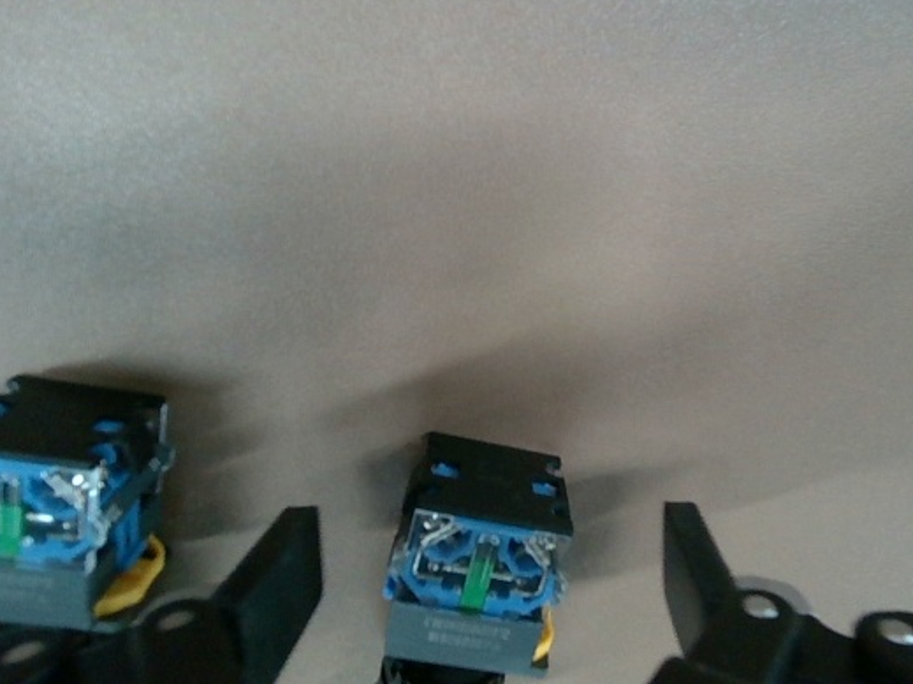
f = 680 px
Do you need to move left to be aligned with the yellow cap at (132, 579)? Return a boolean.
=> True
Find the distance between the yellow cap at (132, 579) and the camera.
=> 5.8 in.
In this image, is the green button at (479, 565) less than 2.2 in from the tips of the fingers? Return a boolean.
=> True
